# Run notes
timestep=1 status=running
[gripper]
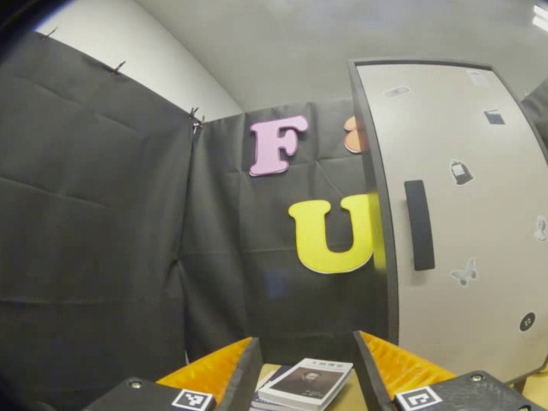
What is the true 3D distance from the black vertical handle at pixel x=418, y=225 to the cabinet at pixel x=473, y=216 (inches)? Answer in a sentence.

As the crow flies, the black vertical handle at pixel x=418, y=225 to the cabinet at pixel x=473, y=216 is 4.1 in.

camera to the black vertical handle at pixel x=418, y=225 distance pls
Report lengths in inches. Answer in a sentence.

The distance between the lens and the black vertical handle at pixel x=418, y=225 is 12.3 in.

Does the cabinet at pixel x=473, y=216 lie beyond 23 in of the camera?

No.

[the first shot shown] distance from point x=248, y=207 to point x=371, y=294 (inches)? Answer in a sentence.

The estimated distance from point x=371, y=294 to point x=248, y=207 is 28.2 in.

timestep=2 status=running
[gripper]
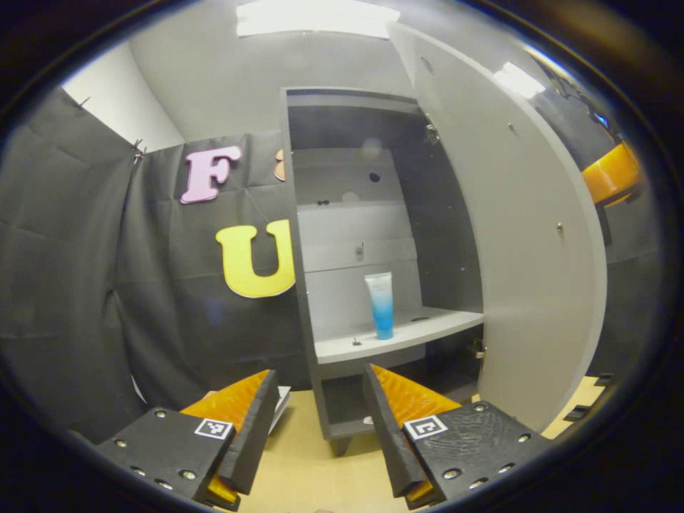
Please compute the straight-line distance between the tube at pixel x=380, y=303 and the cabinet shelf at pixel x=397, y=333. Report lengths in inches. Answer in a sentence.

The Euclidean distance from the tube at pixel x=380, y=303 to the cabinet shelf at pixel x=397, y=333 measures 3.8 in.

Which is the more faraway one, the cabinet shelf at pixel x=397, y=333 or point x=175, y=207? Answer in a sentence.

Between the cabinet shelf at pixel x=397, y=333 and point x=175, y=207, the greater distance from the camera belongs to point x=175, y=207.

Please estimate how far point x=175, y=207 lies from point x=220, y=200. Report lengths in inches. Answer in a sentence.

The 3D distance between point x=175, y=207 and point x=220, y=200 comes to 9.9 in.

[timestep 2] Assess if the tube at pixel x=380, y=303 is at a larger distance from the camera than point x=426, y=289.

No.

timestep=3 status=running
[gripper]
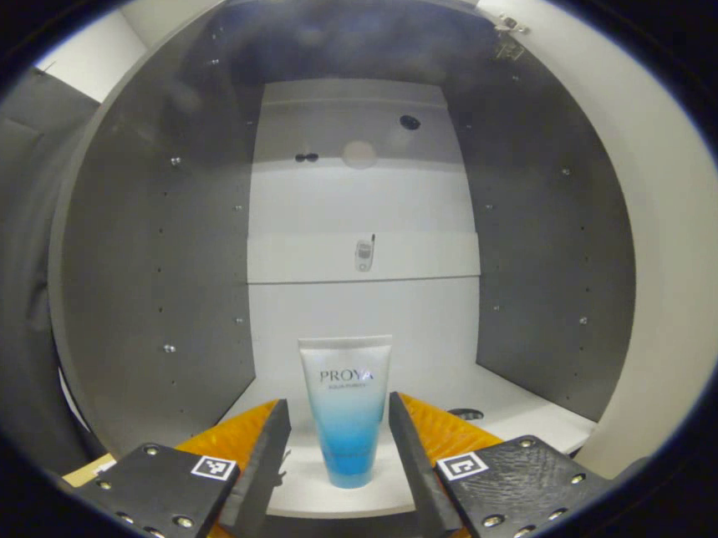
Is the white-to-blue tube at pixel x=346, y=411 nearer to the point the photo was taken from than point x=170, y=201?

Yes.

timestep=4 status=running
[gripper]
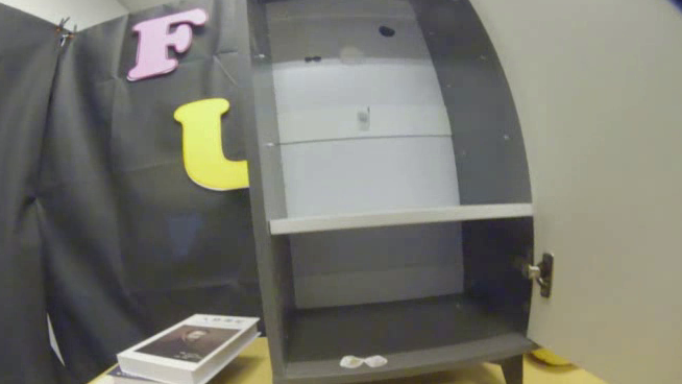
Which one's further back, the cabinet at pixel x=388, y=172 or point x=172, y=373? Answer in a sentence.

Of the two, the cabinet at pixel x=388, y=172 and point x=172, y=373, the farther is the cabinet at pixel x=388, y=172.

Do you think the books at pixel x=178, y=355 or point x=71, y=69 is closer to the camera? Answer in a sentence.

Of the books at pixel x=178, y=355 and point x=71, y=69, the lower depth value goes to the books at pixel x=178, y=355.

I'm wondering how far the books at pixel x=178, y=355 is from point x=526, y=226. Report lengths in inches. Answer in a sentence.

Taking depth into account, point x=526, y=226 and the books at pixel x=178, y=355 are 19.2 in apart.

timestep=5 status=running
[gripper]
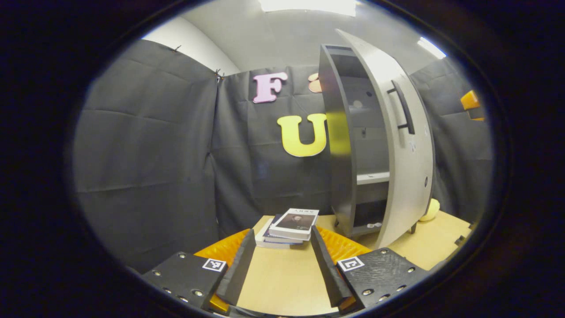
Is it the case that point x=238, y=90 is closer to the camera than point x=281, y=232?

No.

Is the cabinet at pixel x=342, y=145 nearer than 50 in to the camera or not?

Yes.

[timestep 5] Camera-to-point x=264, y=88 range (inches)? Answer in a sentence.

Looking through the camera, point x=264, y=88 is about 43.7 in away.

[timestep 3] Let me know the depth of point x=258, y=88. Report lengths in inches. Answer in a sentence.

From where the picture was taken, point x=258, y=88 is about 11.7 in away.

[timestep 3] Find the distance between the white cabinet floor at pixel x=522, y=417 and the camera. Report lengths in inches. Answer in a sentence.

The z-distance from the camera to the white cabinet floor at pixel x=522, y=417 is 6.5 in.

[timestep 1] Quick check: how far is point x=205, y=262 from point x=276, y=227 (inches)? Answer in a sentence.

The actual distance between point x=205, y=262 and point x=276, y=227 is close to 16.1 in.

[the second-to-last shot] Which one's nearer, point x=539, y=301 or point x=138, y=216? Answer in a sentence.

Of the two, point x=539, y=301 and point x=138, y=216, the one nearest the camera is point x=539, y=301.

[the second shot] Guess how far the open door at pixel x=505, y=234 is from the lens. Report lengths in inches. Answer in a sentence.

The open door at pixel x=505, y=234 is at a depth of 13.9 in.

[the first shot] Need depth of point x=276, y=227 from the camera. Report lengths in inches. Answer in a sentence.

The camera sees point x=276, y=227 at a depth of 42.6 in.

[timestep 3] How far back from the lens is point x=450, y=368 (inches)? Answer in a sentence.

Looking through the camera, point x=450, y=368 is about 12.4 in away.

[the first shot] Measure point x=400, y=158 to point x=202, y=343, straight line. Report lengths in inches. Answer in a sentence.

The distance from point x=400, y=158 to point x=202, y=343 is 48.5 in.

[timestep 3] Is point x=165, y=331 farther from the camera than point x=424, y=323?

No.

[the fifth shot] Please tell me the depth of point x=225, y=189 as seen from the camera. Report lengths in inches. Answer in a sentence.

The depth at point x=225, y=189 is 43.0 in.

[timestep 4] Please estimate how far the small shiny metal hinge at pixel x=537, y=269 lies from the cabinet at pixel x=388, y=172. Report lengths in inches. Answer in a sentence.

From the small shiny metal hinge at pixel x=537, y=269 to the cabinet at pixel x=388, y=172 it is 11.7 in.

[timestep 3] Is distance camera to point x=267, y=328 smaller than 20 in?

Yes.

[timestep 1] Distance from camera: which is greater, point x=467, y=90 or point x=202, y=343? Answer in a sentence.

Comparing point x=202, y=343 and point x=467, y=90, the more distant object is point x=202, y=343.

